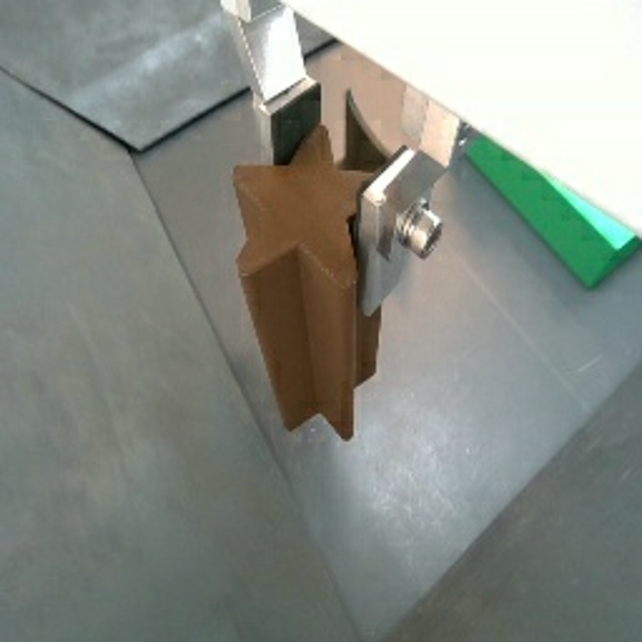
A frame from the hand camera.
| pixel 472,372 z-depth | 36.6 centimetres. |
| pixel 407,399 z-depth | 36.0 centimetres. |
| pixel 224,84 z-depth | 53.9 centimetres. |
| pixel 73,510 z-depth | 22.3 centimetres. |
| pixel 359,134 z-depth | 42.8 centimetres. |
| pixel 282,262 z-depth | 11.4 centimetres. |
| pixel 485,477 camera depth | 32.8 centimetres. |
